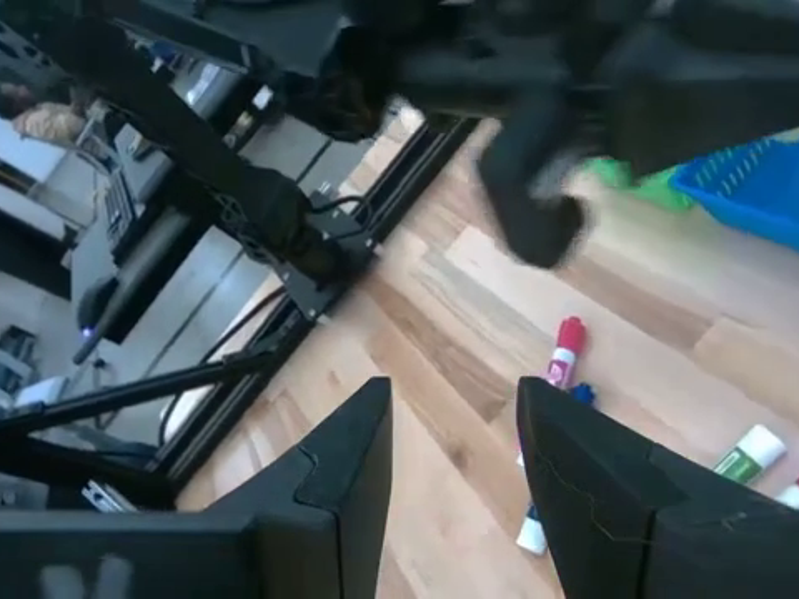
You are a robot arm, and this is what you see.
Query: If this photo were rotated 360 degrees, which side would the blue bin at (794,192) be on, left or right? Answer in JSON.
Result: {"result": "right"}
Query: Moving sideways at a steady speed, the blue bin at (794,192) would exit the picture quickest by heading which way, left or right? Answer in JSON.
Result: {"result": "right"}
